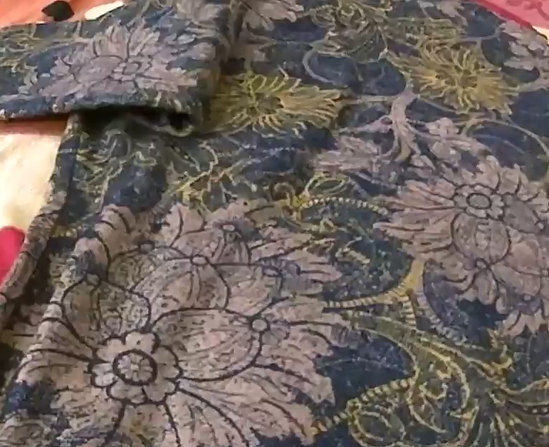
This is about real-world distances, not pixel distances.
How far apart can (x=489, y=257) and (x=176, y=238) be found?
0.15 meters

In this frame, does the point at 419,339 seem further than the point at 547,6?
No

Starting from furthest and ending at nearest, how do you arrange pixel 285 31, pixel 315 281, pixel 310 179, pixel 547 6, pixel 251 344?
pixel 547 6
pixel 285 31
pixel 310 179
pixel 315 281
pixel 251 344

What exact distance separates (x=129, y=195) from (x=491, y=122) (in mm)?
254

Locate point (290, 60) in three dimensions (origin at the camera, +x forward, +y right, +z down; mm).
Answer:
(315, 13, -124)

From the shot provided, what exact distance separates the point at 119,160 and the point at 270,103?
0.11 meters

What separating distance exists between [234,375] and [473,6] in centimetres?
42.8

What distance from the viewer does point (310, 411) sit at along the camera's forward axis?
0.466ft

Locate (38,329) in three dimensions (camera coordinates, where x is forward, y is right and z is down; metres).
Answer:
(0.144, -0.089, 0.036)

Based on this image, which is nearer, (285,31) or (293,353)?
(293,353)

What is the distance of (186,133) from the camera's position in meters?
0.25

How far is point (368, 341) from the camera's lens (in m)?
0.17

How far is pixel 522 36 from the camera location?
0.35 meters

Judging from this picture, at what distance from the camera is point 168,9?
0.30 metres

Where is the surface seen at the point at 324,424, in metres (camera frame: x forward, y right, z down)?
(0.139, 0.018, 0.069)

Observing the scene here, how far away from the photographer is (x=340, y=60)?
31.4 centimetres

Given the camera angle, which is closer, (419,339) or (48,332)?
(48,332)

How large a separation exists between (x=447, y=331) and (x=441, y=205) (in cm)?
8.1

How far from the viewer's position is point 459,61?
33.0cm

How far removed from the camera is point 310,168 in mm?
238

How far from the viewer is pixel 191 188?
216mm

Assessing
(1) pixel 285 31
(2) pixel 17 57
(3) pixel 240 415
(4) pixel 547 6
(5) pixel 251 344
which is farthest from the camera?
(4) pixel 547 6

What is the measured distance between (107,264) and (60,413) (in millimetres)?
67
